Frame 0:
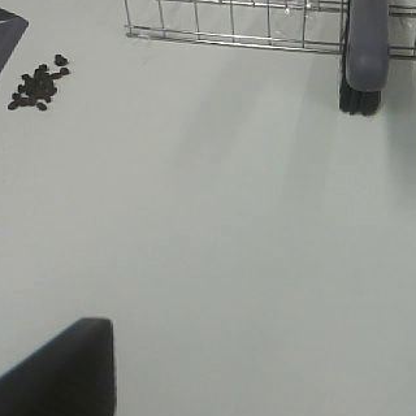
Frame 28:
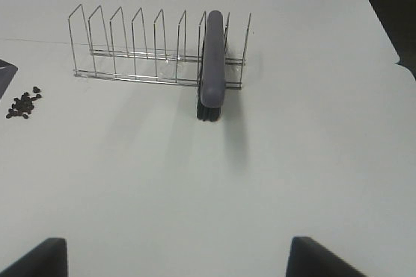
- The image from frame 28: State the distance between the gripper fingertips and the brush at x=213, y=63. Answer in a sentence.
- It measures 36.4 cm.
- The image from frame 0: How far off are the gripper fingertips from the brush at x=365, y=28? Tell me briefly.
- approx 34.2 cm
